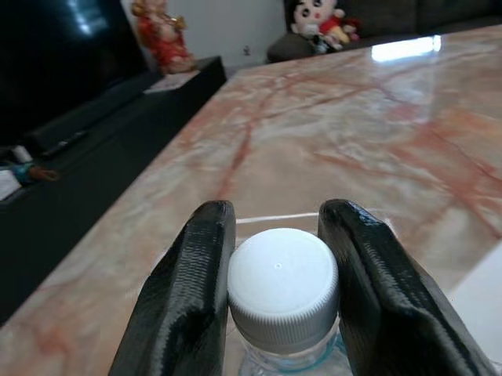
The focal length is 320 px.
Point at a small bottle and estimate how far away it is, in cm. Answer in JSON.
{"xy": [283, 270], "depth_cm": 7.7}
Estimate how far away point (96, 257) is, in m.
0.318
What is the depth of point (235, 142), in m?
0.467
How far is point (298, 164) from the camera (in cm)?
37.4
